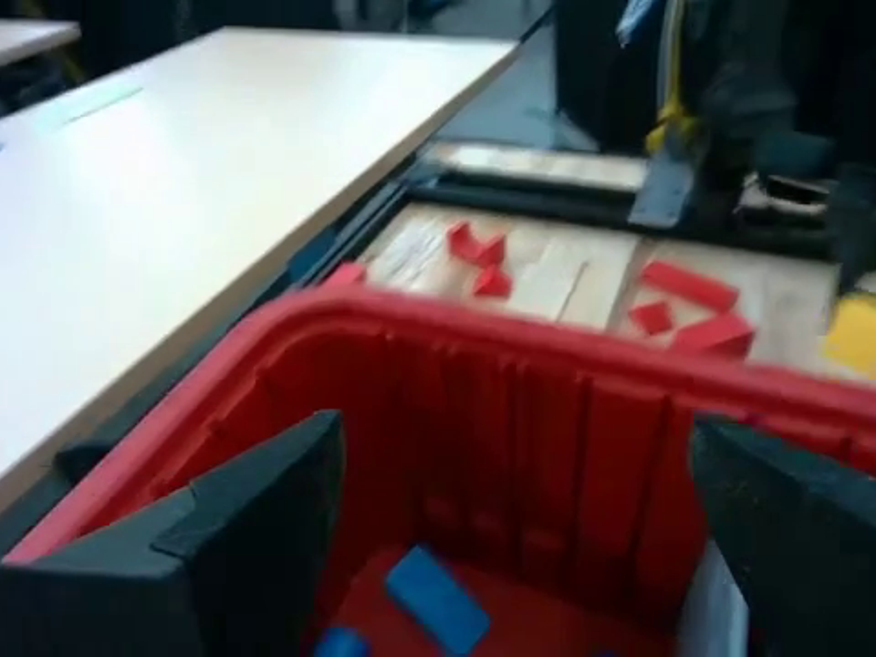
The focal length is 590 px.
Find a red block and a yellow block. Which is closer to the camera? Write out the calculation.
Red block: pixel (692, 285), depth ≈ 58.1 cm
Yellow block: pixel (871, 318), depth ≈ 31.2 cm
Comparison: 31.2 < 58.1
Closer: yellow block
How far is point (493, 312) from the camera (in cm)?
26.9
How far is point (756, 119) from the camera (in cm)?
53.7
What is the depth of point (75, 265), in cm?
62.9
